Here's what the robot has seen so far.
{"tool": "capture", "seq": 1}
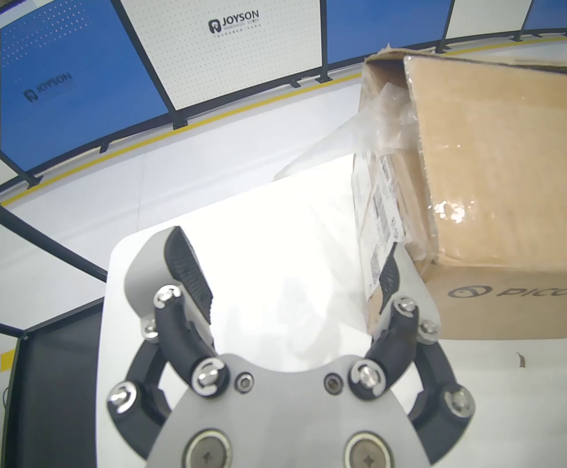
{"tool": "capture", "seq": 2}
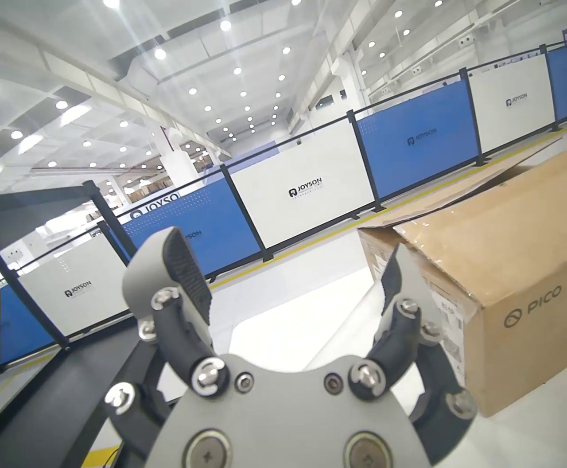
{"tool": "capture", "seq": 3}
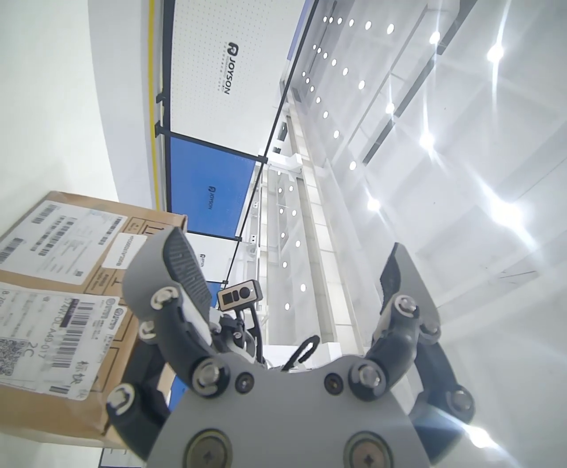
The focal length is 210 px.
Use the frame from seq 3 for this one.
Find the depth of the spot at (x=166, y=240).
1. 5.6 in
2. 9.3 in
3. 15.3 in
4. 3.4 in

4. 3.4 in

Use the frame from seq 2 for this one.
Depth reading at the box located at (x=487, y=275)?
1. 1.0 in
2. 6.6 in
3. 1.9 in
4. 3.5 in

2. 6.6 in

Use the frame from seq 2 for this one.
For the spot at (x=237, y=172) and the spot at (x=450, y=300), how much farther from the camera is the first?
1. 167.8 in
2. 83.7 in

2. 83.7 in

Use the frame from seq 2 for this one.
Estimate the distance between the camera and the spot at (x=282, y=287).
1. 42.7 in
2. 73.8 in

2. 73.8 in

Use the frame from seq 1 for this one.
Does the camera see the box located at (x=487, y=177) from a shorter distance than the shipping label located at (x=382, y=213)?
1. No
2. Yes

2. Yes

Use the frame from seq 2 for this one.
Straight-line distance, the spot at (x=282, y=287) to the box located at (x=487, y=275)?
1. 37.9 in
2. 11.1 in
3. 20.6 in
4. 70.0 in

4. 70.0 in

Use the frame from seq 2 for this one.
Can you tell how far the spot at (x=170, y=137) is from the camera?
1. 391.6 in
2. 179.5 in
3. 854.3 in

2. 179.5 in

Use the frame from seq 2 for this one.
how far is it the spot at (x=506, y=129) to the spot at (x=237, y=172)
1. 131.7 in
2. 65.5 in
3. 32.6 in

1. 131.7 in

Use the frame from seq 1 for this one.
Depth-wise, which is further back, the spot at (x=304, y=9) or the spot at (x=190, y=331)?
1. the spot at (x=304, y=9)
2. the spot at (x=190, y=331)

1. the spot at (x=304, y=9)

